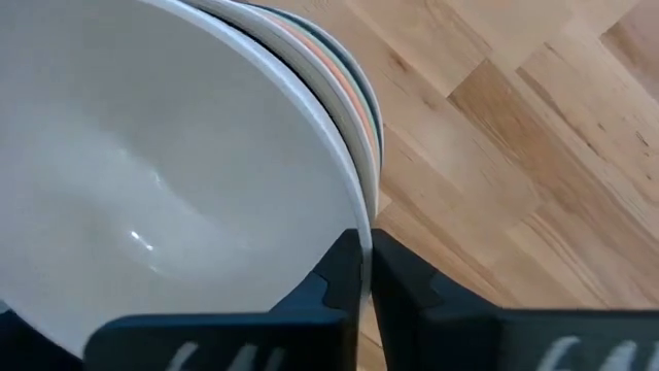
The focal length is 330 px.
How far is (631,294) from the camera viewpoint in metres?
0.289

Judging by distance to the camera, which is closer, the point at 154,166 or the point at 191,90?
the point at 191,90

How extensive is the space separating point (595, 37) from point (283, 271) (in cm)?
24.9

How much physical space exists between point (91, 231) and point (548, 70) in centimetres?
28.9

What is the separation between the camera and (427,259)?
30.9 centimetres

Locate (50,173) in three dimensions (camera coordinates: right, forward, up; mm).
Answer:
(-116, 134, 5)

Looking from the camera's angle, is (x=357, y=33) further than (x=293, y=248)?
Yes

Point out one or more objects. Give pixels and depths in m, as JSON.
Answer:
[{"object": "white bowl", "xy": [155, 175], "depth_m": 0.150}]

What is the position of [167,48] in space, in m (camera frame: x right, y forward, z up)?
(-0.056, 0.111, 0.046)

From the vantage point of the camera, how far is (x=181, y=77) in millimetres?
119

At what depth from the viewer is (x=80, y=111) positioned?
13.0cm

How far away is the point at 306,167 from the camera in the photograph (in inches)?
4.78

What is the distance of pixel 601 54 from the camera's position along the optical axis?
22.3cm

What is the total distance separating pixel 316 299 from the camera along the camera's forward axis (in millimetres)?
63

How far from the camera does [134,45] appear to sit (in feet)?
0.368

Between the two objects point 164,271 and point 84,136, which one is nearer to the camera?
point 84,136

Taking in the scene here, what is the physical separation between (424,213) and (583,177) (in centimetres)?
12.3

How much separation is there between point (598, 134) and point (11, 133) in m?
0.335
